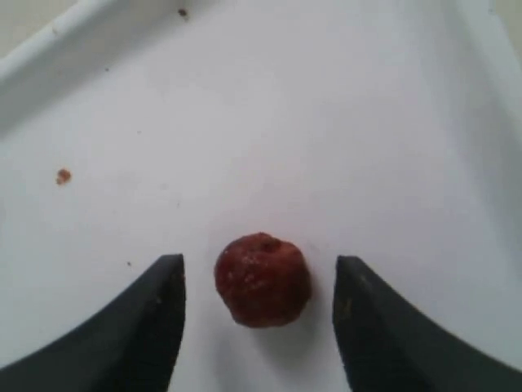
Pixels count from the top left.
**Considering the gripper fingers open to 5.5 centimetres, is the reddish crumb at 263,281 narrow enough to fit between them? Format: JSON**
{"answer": true}

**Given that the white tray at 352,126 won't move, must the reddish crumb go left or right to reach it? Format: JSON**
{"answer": "right"}

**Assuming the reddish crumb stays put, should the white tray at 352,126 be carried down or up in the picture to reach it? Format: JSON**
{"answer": "down"}

